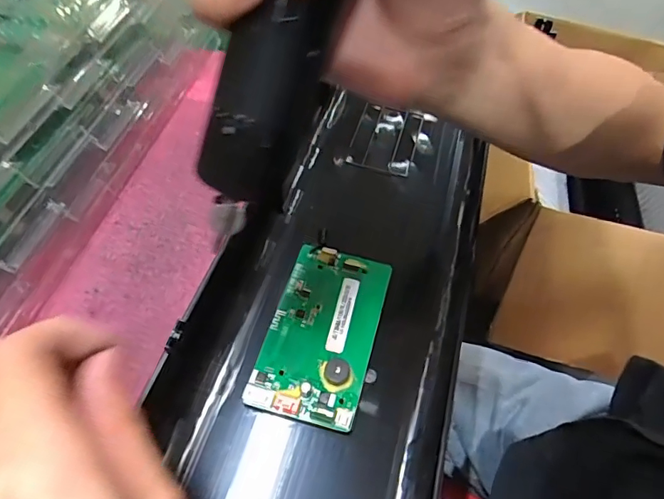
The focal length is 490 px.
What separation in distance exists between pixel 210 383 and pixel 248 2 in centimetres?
19.7

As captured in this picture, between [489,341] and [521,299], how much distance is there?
9.2cm

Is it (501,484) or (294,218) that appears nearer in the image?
(294,218)

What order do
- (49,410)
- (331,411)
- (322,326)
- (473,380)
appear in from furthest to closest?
(473,380), (322,326), (331,411), (49,410)

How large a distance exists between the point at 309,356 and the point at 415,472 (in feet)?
0.269

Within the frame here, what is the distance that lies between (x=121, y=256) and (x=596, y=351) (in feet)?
2.319

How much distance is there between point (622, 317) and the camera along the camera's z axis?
716mm

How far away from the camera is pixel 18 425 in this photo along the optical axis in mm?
136

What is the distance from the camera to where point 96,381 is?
176 mm

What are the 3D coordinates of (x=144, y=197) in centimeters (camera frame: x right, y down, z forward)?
(-13.1, -3.7, 35.3)

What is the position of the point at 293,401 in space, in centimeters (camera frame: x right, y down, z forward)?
(-2.0, 8.0, 26.1)

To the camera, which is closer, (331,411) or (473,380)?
(331,411)

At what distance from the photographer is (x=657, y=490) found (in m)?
0.365

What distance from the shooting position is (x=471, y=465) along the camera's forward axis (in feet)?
1.707

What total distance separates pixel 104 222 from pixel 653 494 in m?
0.452

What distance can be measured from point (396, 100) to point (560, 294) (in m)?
0.633

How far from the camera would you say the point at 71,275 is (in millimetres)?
312

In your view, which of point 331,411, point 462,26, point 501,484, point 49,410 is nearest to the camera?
point 49,410

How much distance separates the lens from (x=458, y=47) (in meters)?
0.185

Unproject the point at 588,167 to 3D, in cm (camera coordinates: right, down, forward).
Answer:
(17.2, -5.5, 31.7)

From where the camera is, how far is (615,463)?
39.5cm

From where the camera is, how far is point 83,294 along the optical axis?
0.308 metres

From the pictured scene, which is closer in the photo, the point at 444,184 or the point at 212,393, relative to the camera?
the point at 212,393
